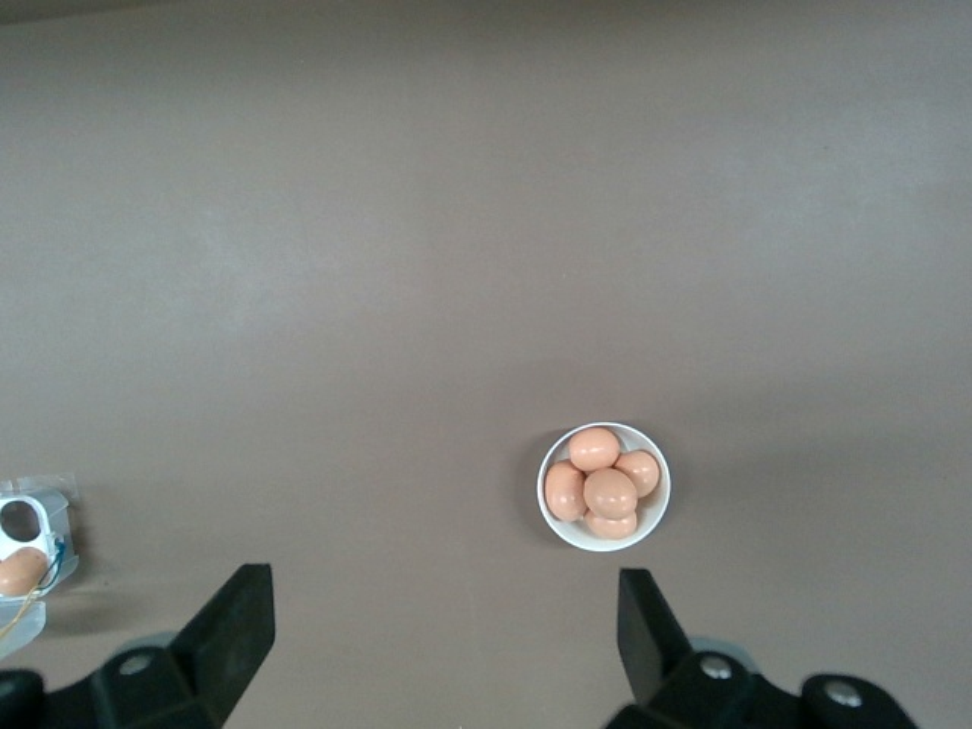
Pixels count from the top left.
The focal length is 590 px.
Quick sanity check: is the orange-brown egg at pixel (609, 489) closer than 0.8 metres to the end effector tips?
yes
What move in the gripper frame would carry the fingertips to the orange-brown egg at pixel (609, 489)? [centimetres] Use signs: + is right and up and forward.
12, -8, 32
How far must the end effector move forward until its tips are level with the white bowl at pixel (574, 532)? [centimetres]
36
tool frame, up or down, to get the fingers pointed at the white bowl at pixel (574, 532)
down
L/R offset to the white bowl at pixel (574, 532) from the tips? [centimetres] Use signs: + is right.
9
